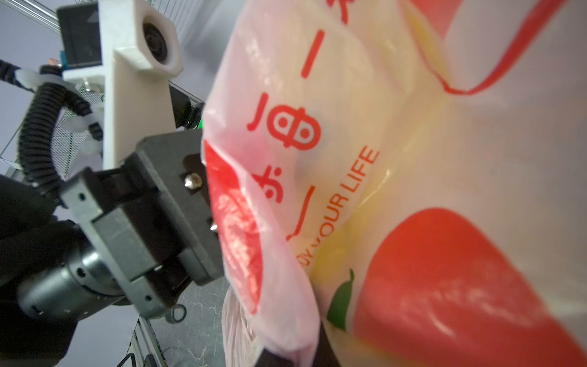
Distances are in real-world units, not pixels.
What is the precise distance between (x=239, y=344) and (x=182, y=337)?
13.22 inches

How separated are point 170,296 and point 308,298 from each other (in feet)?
0.23

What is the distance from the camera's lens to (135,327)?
65.8 centimetres

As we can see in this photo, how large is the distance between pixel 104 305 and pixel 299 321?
0.461 feet

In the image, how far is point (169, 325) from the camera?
1.593ft

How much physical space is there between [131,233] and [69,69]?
0.07 meters

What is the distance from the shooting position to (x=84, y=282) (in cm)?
11.7

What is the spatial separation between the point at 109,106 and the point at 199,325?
0.44 metres

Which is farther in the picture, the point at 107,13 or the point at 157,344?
the point at 157,344

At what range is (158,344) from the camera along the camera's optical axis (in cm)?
49.6

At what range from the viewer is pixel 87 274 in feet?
0.38

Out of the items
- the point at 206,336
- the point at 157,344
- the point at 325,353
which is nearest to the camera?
the point at 325,353

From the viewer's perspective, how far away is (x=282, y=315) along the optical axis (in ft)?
0.22

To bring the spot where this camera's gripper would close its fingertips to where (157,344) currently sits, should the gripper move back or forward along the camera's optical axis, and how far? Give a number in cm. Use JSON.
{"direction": "forward", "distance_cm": 40.3}

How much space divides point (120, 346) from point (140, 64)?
2.948 feet

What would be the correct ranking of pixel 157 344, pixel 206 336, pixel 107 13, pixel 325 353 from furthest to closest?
pixel 157 344
pixel 206 336
pixel 107 13
pixel 325 353

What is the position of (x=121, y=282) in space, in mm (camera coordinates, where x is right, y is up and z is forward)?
(-82, -46, 97)

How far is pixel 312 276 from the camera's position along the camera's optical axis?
0.438 feet

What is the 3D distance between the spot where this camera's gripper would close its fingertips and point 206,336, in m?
0.38

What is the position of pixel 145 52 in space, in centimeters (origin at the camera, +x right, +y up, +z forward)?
(-6.1, 4.7, 8.3)

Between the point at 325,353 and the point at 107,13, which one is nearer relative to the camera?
the point at 325,353

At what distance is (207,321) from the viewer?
37.7 centimetres

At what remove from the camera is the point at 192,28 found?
1.786ft

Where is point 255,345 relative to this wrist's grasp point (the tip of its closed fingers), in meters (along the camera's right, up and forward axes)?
(-0.012, 0.004, -0.034)

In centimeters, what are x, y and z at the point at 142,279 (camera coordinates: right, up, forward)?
(-6.9, -4.2, 9.3)

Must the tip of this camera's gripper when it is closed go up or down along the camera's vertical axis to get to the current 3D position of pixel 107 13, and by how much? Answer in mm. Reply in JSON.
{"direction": "up", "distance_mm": 110}
